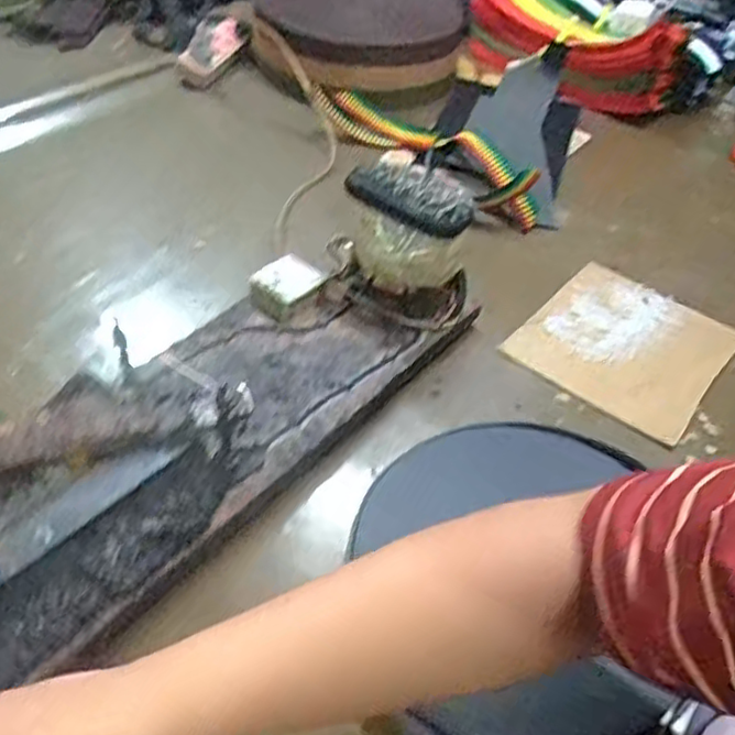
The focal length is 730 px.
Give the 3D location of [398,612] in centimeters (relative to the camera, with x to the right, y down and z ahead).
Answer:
(1.3, 10.1, 29.3)

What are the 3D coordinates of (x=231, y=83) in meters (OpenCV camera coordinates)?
(-0.164, -0.341, 0.903)

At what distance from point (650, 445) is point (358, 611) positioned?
13.34 inches

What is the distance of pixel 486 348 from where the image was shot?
61.6 cm

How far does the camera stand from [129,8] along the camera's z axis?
1.024 metres

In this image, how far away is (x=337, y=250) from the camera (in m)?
0.643

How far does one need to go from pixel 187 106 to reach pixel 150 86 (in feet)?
0.185

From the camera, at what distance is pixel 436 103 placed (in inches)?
36.04

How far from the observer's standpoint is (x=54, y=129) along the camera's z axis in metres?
0.893

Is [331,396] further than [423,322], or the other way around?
[423,322]

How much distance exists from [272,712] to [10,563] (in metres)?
0.184

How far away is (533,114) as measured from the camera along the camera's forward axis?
0.942 metres

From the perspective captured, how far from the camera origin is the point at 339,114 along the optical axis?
32.93 inches

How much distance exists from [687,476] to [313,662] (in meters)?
0.174

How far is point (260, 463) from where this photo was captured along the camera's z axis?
47.5 centimetres

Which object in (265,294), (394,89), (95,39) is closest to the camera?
(265,294)

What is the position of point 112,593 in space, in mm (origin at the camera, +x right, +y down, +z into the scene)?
(-140, 124, 392)

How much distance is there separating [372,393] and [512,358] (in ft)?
0.460

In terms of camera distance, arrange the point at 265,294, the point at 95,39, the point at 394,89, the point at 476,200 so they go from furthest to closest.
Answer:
the point at 95,39, the point at 394,89, the point at 476,200, the point at 265,294

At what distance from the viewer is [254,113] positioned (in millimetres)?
875

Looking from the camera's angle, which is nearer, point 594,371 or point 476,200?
point 594,371

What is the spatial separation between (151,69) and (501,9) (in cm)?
44.4

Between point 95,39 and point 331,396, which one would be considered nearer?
point 331,396
